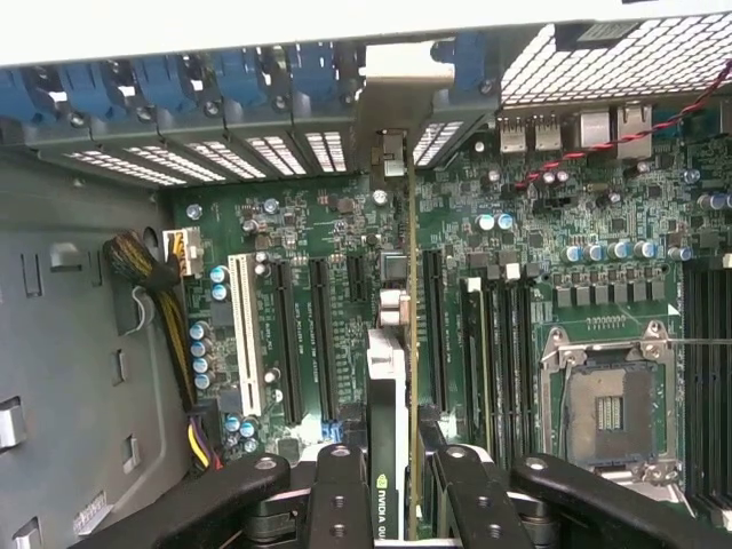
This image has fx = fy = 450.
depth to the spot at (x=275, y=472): 9.6 centimeters
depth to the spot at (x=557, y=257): 24.6 centimeters
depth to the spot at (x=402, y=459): 13.2 centimeters
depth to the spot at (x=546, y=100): 20.0 centimeters
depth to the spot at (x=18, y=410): 13.3 centimeters
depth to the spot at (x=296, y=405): 24.7 centimeters
